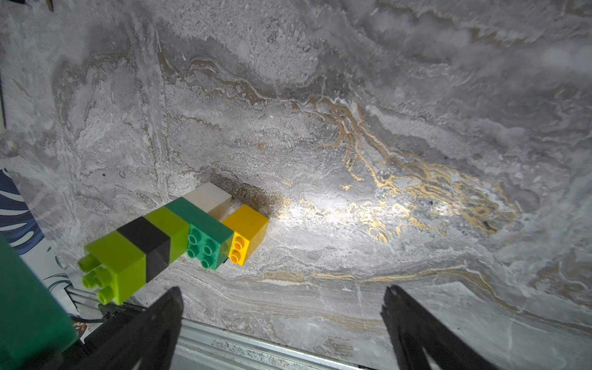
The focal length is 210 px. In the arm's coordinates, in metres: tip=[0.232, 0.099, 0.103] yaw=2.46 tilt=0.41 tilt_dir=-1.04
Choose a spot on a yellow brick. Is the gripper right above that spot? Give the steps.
Yellow brick: at (247, 222)
Where the gripper would land: (331, 208)
Offset right in the image ≈ -0.075 m
Offset up in the image ≈ -0.021 m
Image right, in the arm's axes = (cos(yaw), sin(yaw)) = (cos(2.46), sin(2.46)) = (-0.777, 0.630)
Image up, in the arm's axes = (-sin(yaw), cos(yaw)) = (-0.630, -0.777)
Move = offset right × image right + offset up × image up = -0.075 × (-0.777, 0.630) + (-0.021) × (-0.630, -0.777) = (0.072, -0.031) m
New position = tip + move = (0.232, 0.099) + (0.072, -0.031) = (0.304, 0.068) m
Length of the move = √(0.072² + (-0.031)²) = 0.078 m
Lined up (within 0.02 m)? 0.078 ≥ 0.02, so no
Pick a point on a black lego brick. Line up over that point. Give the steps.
Black lego brick: at (146, 236)
Where the gripper would land: (331, 208)
Offset right in the image ≈ -0.117 m
Offset up in the image ≈ -0.008 m
Image right, in the arm's axes = (cos(yaw), sin(yaw)) = (cos(2.46), sin(2.46)) = (-0.777, 0.630)
Image up, in the arm's axes = (-sin(yaw), cos(yaw)) = (-0.630, -0.777)
Move = offset right × image right + offset up × image up = -0.117 × (-0.777, 0.630) + (-0.008) × (-0.630, -0.777) = (0.096, -0.067) m
New position = tip + move = (0.232, 0.099) + (0.096, -0.067) = (0.328, 0.032) m
Length of the move = √(0.096² + (-0.067)²) = 0.117 m
Lined up before moving (within 0.02 m)? 0.117 ≥ 0.02, so no
